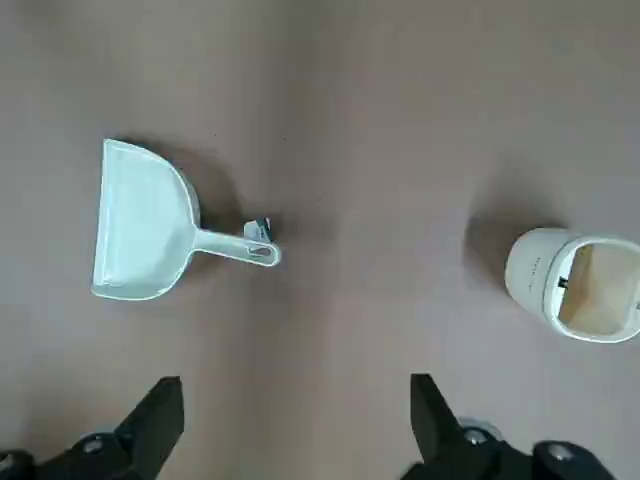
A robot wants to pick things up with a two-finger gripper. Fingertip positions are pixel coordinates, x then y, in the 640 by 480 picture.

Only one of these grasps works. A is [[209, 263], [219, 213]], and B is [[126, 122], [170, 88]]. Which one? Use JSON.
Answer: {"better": "A", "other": "misses"}

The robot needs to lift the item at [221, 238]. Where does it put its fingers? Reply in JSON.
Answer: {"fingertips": [[181, 244], [204, 268]]}

